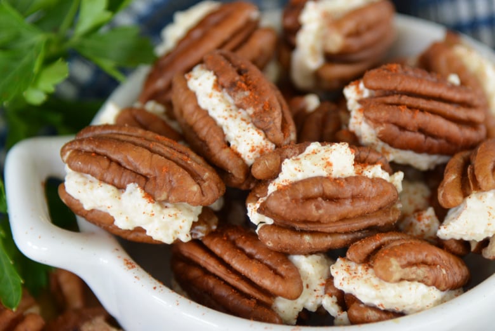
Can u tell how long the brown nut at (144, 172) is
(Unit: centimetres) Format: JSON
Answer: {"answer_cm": 3.2}
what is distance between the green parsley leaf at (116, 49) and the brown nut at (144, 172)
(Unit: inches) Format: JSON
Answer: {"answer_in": 2.3}
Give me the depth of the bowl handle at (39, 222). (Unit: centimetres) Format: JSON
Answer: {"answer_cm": 18.3}
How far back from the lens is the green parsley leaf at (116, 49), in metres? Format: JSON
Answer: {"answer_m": 0.224}
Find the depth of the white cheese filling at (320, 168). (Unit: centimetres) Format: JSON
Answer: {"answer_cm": 17.3}
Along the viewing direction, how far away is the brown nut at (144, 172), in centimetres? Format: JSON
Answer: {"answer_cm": 17.7}
